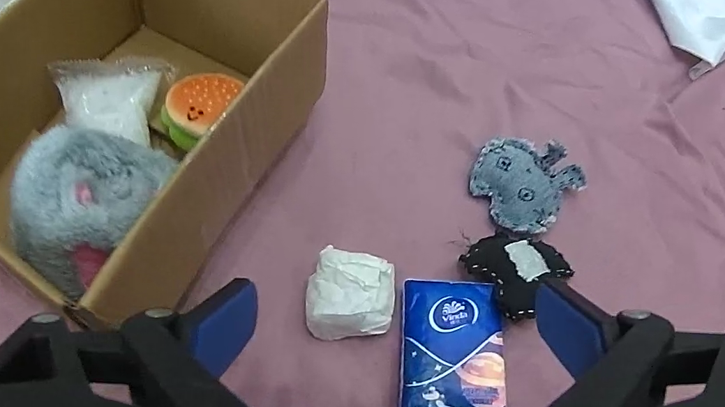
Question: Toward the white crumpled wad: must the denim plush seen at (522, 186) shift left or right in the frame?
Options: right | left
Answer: left

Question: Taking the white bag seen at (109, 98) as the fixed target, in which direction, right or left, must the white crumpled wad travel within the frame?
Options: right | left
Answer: left

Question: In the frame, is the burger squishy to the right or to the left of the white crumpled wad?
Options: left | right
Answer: left

